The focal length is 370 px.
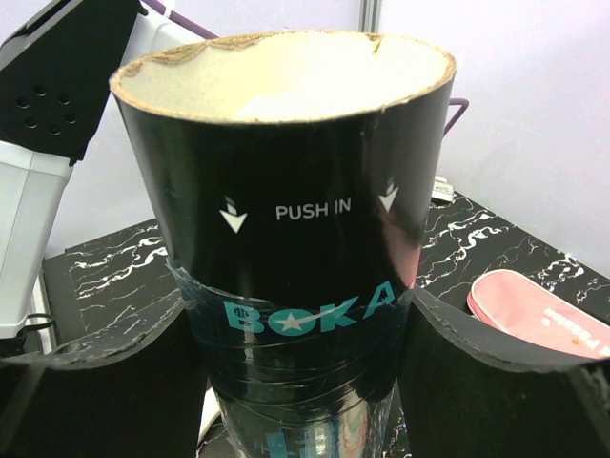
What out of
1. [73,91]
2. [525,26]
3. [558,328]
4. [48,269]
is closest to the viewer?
[73,91]

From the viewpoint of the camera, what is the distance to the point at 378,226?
6.5 centimetres

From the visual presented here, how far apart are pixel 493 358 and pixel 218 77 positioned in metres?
0.074

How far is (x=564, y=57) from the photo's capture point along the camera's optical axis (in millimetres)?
523

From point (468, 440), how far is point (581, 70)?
2.035 ft

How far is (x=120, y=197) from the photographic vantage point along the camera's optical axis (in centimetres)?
68.7

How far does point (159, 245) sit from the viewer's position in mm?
640

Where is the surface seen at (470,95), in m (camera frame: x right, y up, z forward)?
(0.289, 0.246, 0.664)

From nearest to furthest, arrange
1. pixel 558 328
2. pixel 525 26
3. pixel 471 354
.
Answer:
pixel 471 354 → pixel 558 328 → pixel 525 26

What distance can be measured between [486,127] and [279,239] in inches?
27.84

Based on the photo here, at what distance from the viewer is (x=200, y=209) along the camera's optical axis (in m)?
0.061

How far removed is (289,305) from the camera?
0.071m

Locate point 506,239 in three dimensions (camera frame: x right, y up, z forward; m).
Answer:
(0.350, -0.010, 0.657)

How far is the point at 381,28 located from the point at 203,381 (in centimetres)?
82.4

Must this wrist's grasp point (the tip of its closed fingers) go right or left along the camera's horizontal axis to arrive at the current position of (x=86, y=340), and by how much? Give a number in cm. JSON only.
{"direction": "left", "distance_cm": 4.8}

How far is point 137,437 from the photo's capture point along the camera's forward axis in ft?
0.243

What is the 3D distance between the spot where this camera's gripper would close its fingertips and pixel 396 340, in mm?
57

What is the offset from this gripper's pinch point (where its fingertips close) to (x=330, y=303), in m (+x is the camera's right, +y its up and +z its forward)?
(0.006, 0.006, -0.077)

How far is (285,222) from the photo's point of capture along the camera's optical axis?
6.0cm

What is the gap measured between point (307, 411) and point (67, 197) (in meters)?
0.694

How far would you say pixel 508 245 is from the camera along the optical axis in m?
0.644

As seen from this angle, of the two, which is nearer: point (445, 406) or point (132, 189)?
point (445, 406)

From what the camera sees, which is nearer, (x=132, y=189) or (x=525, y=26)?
(x=525, y=26)

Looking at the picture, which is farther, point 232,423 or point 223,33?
point 223,33

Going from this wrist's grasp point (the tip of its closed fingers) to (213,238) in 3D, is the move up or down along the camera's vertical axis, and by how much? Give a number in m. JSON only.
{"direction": "up", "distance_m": 0.019}

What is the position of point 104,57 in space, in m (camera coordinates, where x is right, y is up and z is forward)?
(-0.135, 0.116, 0.243)

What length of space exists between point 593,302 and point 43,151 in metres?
0.692
